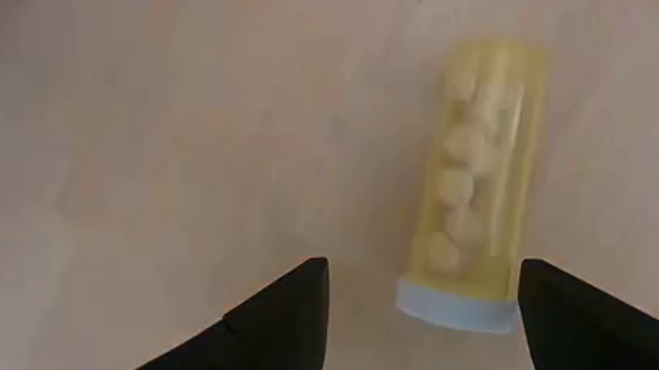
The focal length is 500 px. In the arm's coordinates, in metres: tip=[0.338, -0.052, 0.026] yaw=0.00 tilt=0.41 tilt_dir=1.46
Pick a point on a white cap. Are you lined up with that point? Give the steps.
White cap: pixel (456, 306)
Spot straight below the gripper: (417, 277)
Offset right in the picture ≈ 0.008 m
Offset up in the picture ≈ -0.006 m
Picture right, in the arm's axes = (cos(yaw), sin(yaw)) = (cos(0.00), sin(0.00)) = (1.000, 0.000)
Picture up, in the arm's axes = (-sin(yaw), cos(yaw)) = (0.000, 1.000)
Move = offset right · picture right + offset up · picture up = 0.008 · (1.000, 0.000) + (-0.006) · (0.000, 1.000) = (0.008, -0.006) m
New position = tip + move = (0.338, -0.052) + (0.008, -0.006) = (0.346, -0.058) m
Distance to move = √(0.008² + (-0.006)²) = 0.010 m
Lined up (within 0.02 m)? 0.010 < 0.02, so yes
